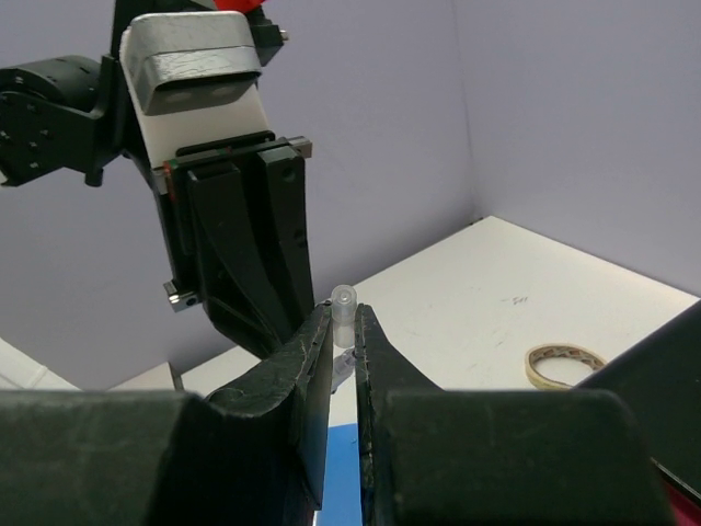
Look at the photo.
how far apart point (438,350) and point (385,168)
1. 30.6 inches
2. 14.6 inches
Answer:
2.
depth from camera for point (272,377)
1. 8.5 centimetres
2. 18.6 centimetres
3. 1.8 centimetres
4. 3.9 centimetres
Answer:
1.
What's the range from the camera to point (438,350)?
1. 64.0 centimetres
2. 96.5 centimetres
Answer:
1.
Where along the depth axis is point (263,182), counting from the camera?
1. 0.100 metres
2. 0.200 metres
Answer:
2.
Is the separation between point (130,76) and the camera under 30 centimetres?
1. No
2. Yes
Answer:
2.
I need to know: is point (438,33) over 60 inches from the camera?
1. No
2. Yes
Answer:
1.
